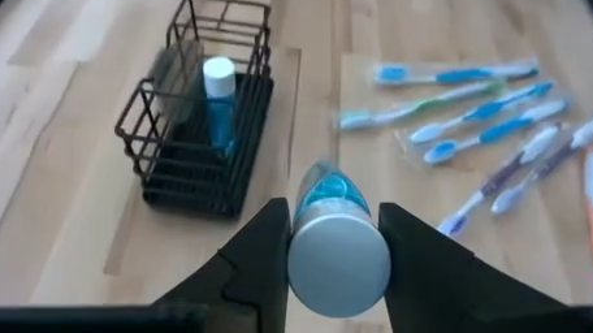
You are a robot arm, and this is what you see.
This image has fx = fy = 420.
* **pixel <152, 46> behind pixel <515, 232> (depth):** 3.7 in
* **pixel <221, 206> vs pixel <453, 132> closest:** pixel <221, 206>
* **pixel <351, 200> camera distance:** 4.3 in
